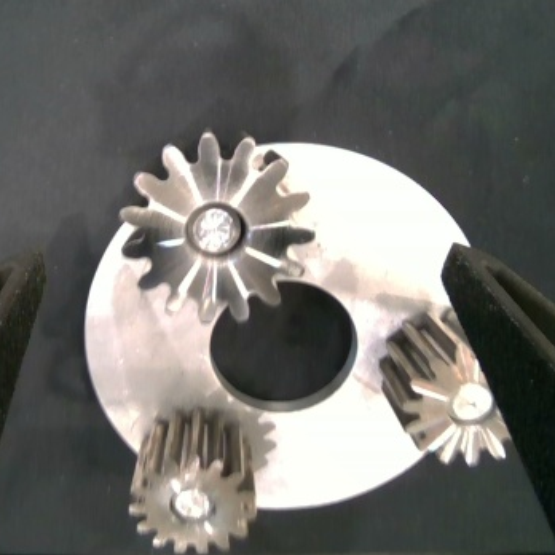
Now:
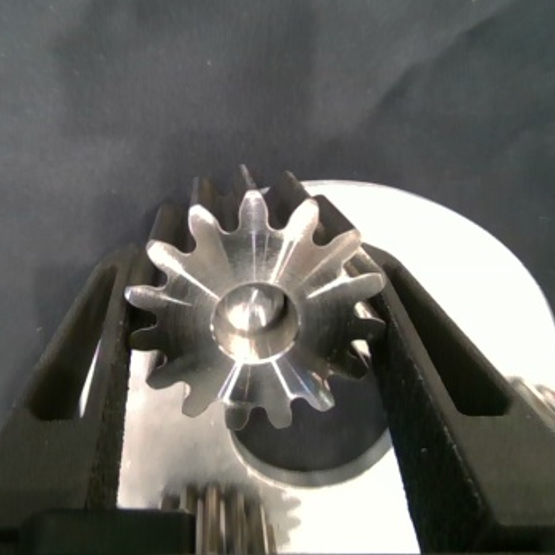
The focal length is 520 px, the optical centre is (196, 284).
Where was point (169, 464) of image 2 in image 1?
[161, 392]
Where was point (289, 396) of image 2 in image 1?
[245, 292]
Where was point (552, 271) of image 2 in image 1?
[481, 219]
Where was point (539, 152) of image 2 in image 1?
[463, 117]
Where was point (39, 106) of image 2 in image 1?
[60, 79]
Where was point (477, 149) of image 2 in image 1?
[412, 114]
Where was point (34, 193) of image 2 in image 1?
[54, 151]
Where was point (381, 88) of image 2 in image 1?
[333, 65]
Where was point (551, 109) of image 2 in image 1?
[470, 82]
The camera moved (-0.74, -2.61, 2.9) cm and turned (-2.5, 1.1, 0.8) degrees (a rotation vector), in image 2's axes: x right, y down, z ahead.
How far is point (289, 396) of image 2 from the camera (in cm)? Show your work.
In image 1: (245, 292)
Lens distortion: small
Corrected for the turn = (245, 292) rotated by (2.5, -1.1, -0.8) degrees = (235, 269)
Disparity in y = 269 − 396 = -127 px
Pixels from centre = 269 − 284 = -15 px
Depth = (focal length × move down − pixels from centre × move ahead) ÷ disparity = (520 × (-2.61) − (-15) × 2.9) ÷ (-127) = (-1357.2 − (-43.5)) ÷ (-127) = -1313.7 ÷ (-127) = 10.3 cm
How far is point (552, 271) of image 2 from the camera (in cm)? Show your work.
In image 1: (481, 219)
Lens distortion: small
Corrected for the turn = (481, 219) rotated by (2.5, -1.1, -0.8) degrees = (469, 193)
Disparity in x = 469 − 552 = -83 px
Pixels from centre = 469 − 196 = 273 px
Depth = (focal length × move right − pixels from centre × move ahead) ÷ disparity = (520 × (-0.74) − 273 × 2.9) ÷ (-83) = (-384.8 − 791.7) ÷ (-83) = -1176.5 ÷ (-83) = 14.2 cm
